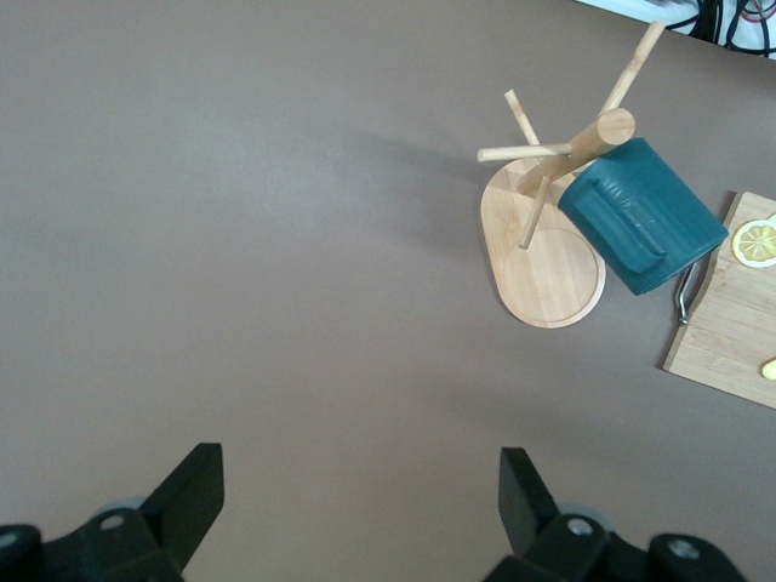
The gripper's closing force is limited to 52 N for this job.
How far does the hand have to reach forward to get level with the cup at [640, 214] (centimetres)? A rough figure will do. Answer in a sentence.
For the fingertips to be even with the cup at [640, 214], the arm must advance 18 cm.
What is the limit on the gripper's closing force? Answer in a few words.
52 N
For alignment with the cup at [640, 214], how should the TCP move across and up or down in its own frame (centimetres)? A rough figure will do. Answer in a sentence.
Before approaching the cup at [640, 214], the arm must first move 19 cm to the right and 11 cm up.
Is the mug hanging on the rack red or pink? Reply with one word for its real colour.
Teal
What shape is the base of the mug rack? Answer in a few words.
A rounded oval
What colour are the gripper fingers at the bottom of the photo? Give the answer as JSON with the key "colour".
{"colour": "black"}
